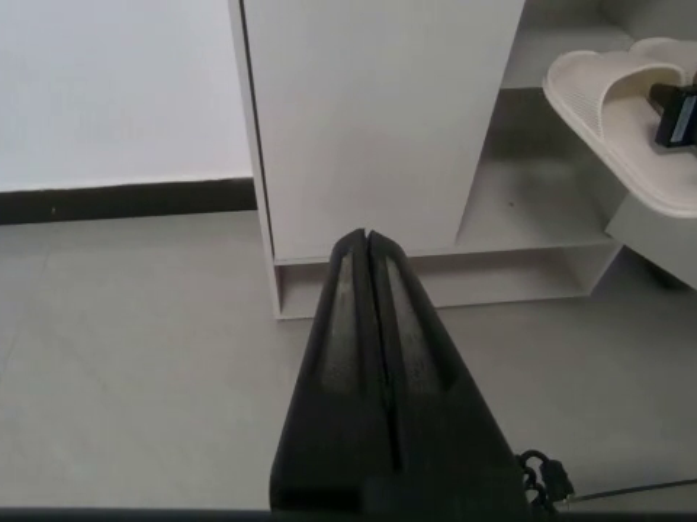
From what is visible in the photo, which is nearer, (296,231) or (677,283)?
(296,231)

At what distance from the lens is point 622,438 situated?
0.61 metres

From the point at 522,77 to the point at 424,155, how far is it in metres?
0.13

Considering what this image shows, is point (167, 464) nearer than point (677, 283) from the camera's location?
Yes

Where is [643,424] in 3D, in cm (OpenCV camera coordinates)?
(38.4, 21.3, 62.1)

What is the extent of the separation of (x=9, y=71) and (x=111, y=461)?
0.53m

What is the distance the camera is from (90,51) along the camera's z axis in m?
0.61

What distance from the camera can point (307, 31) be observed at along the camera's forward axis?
0.39 m

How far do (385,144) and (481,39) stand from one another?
12.6 cm

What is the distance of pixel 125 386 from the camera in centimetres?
60.5

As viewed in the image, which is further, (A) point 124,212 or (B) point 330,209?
(A) point 124,212

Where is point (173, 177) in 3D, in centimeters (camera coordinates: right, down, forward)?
(-28.7, -13.6, 75.5)

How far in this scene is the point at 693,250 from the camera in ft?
1.84

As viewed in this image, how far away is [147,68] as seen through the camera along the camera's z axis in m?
0.63

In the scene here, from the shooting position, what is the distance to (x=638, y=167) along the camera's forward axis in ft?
1.15

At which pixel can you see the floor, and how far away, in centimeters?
(83, 361), 62.4 centimeters

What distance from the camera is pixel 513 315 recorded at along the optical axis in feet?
2.37

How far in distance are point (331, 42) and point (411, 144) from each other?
0.13 meters
